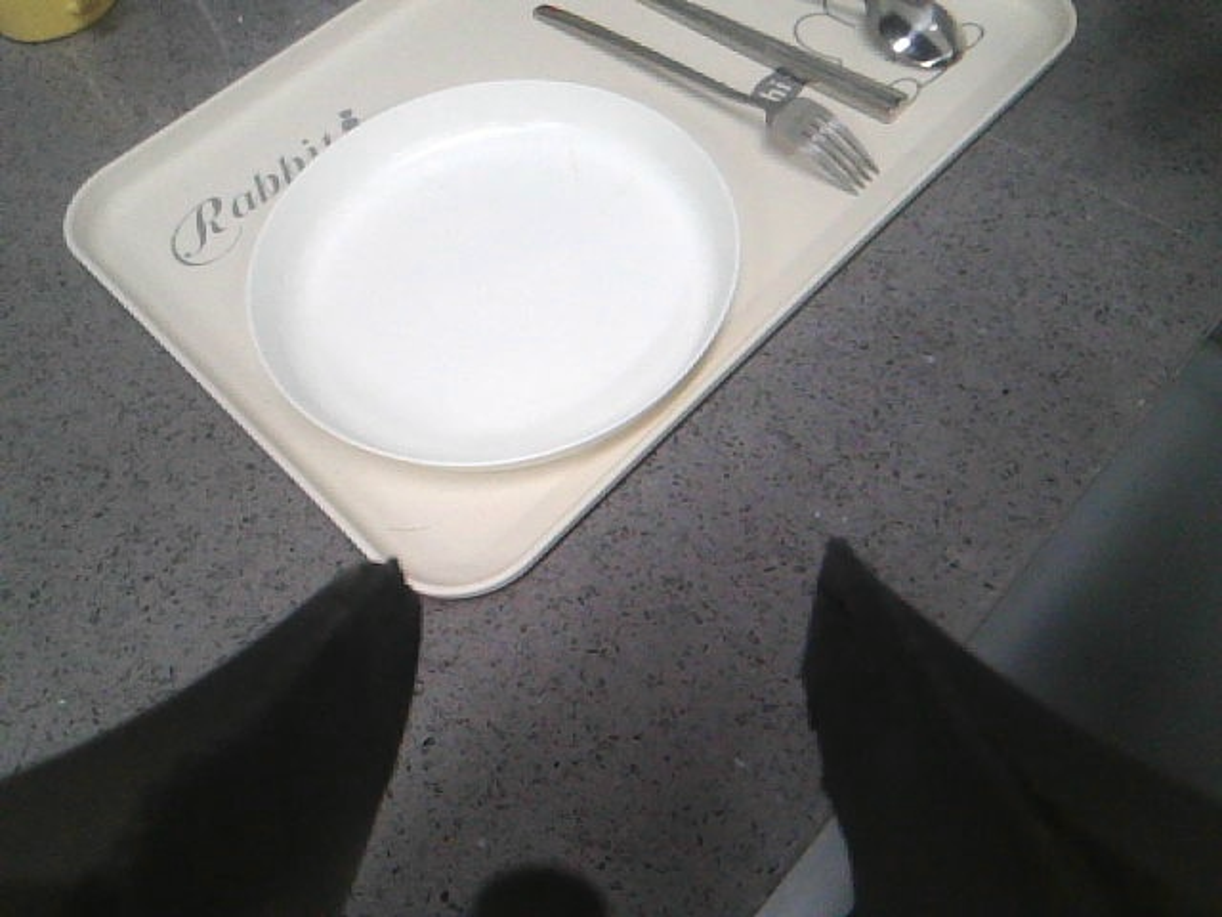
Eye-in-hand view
The breadth of the white plate is about 182 mm.
